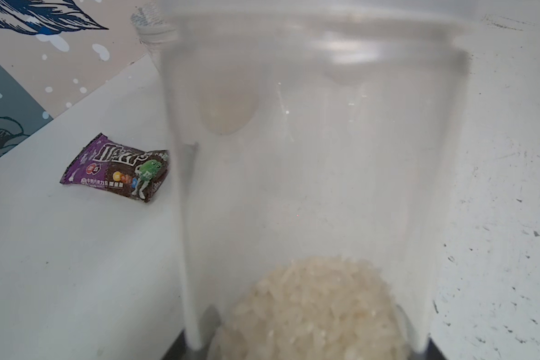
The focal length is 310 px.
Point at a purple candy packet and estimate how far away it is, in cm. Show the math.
Position in the image: (127, 171)
Opposite edges: (110, 191), (121, 144)
Apparent span = √((121 − 110)² + (191 − 144)²) = 48 px
Physical span ≈ 4.6 cm
Depth = focal length × physical span / apparent span = 310 × 4.6 / 48 = 29.7 cm
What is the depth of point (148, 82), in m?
0.445
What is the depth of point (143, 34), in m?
0.264
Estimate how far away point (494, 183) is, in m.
0.243
